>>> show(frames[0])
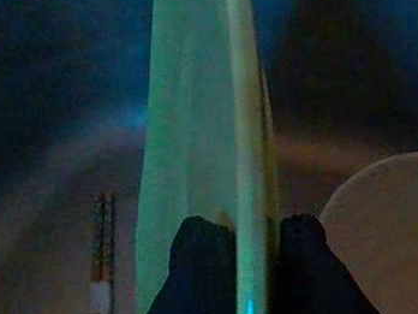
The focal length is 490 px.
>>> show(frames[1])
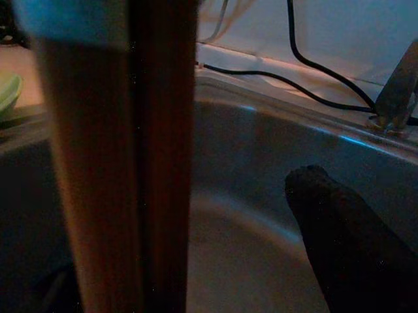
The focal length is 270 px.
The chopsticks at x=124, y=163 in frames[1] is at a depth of five centimetres.
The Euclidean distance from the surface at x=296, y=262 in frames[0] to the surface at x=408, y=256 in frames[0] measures twenty-seven centimetres.
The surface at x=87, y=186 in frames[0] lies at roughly forty centimetres from the camera.
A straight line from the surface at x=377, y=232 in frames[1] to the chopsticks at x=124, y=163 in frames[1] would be six centimetres long.
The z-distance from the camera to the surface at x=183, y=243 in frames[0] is eight centimetres.
